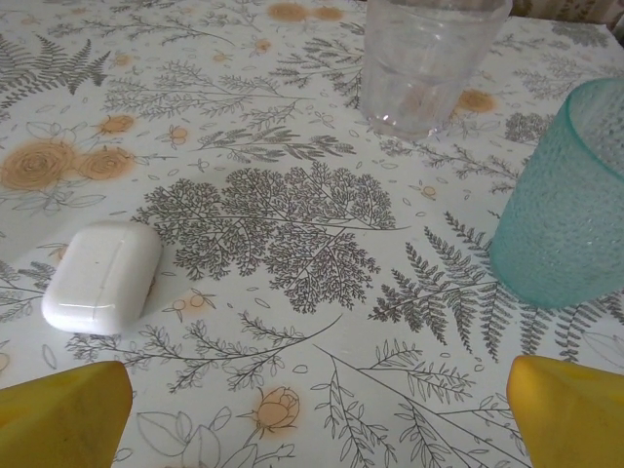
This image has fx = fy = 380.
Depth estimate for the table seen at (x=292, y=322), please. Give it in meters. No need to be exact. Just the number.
0.19

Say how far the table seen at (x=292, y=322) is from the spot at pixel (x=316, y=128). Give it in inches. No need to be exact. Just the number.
6

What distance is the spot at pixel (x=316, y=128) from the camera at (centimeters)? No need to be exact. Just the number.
28

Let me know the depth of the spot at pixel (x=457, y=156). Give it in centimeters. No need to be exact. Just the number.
27

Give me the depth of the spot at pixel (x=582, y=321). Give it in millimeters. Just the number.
204

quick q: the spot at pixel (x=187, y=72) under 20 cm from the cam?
no

